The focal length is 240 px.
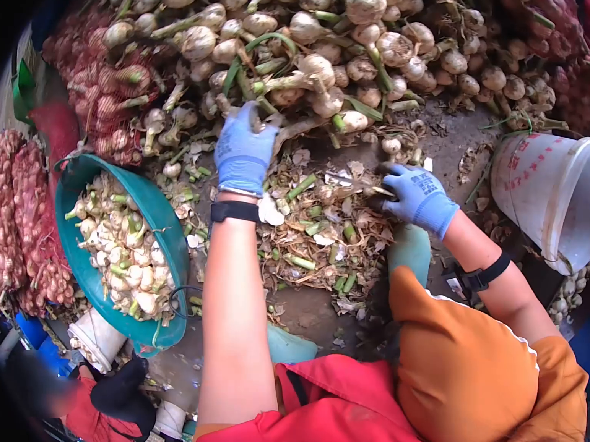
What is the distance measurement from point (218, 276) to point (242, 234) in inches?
2.30

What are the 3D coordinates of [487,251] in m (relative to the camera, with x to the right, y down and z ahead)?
(0.271, 0.045, 0.249)

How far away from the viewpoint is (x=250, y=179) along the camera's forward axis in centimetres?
29.0

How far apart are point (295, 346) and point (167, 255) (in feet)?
1.370

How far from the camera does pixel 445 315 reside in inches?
8.17

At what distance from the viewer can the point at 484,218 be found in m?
0.424

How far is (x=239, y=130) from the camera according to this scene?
0.924 ft

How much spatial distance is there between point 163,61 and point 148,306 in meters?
0.489

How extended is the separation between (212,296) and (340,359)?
189 mm

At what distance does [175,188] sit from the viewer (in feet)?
1.649

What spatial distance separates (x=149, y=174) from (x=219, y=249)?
1.283 ft

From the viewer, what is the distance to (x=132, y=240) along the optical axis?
1.291ft

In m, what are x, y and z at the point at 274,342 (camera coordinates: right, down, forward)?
(-0.064, 0.331, 0.580)

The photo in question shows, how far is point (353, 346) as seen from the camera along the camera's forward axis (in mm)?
613

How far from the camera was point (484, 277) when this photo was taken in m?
0.250

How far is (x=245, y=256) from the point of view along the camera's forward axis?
0.277 metres

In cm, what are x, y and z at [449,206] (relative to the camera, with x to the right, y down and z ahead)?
(22.9, -2.1, 29.5)

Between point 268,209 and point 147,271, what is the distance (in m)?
0.299
